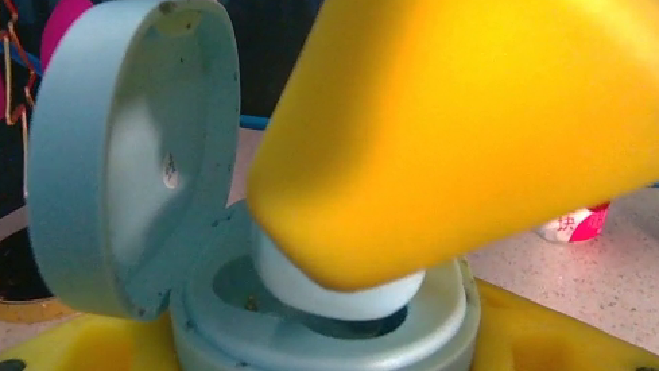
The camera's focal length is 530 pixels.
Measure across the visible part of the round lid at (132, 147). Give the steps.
Actual span ~ 3.5 cm
Edge pixels: (131, 0), (134, 319)
Span in the image = sqrt((134 - 131)**2 + (319 - 0)**2) = 319 px
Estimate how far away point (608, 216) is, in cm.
54.2
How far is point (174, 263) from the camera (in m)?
0.07
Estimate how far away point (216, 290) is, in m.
0.06
